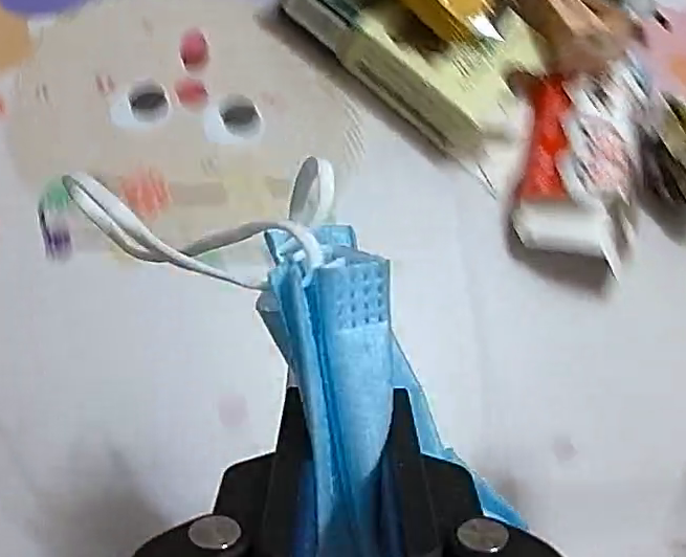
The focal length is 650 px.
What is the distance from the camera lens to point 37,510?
0.702 feet

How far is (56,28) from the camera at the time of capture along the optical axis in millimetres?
290

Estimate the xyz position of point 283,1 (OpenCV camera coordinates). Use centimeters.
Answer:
(-3.0, -14.1, 30.9)

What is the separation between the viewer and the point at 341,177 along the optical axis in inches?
11.73

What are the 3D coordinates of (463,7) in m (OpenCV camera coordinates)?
(0.059, -0.132, 0.294)

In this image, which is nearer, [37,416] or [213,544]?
[213,544]

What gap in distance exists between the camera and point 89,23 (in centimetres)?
29.6

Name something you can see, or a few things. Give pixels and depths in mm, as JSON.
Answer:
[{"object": "table", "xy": [149, 377], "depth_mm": 244}, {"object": "folded blue face mask", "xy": [336, 377], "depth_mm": 103}]

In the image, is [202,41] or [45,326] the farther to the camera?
[202,41]

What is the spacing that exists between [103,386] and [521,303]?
0.190 metres

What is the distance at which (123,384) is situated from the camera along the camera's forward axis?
240 millimetres

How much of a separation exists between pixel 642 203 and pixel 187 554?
338 millimetres

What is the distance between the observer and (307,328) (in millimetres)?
102

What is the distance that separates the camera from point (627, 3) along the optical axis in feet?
1.297

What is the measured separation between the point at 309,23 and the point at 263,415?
0.191 m

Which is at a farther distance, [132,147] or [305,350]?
[132,147]

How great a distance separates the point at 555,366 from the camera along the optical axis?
11.42 inches

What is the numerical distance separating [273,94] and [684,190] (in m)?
0.229
